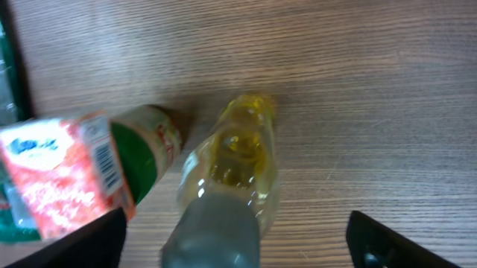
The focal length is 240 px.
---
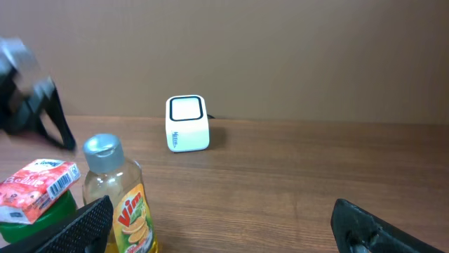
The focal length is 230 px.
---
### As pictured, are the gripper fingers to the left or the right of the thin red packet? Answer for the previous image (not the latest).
Right

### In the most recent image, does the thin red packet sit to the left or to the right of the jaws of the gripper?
Left

